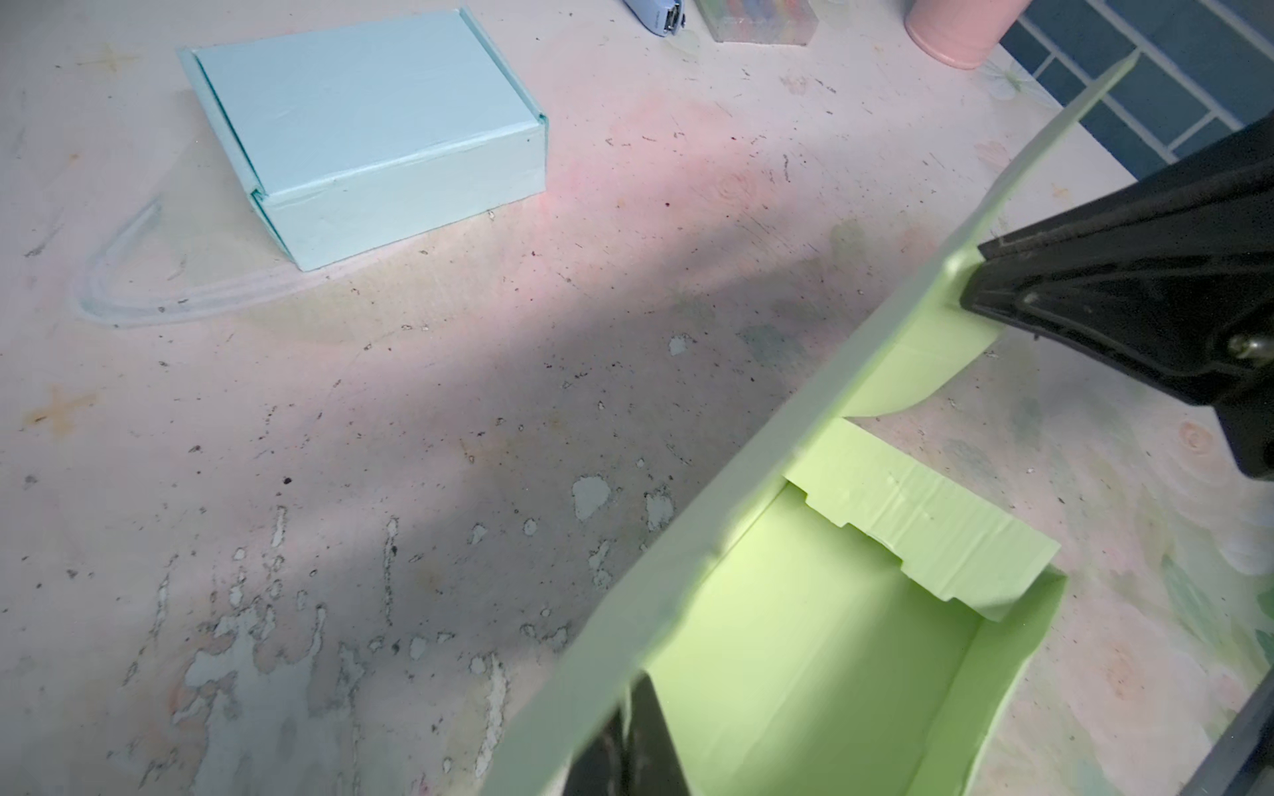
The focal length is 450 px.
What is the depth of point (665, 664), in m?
0.19
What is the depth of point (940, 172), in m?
0.39
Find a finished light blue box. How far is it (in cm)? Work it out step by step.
Position in the image: (382, 128)
Edges: (231, 164), (511, 70)
Size in pixels = √((511 − 231)² + (164 − 70)²) = 295 px
Actual size ≈ 15.3 cm
Depth = focal length × actual size ÷ size in pixels = 450 × 15.3 ÷ 295 = 23.3 cm
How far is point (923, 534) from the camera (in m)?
0.19
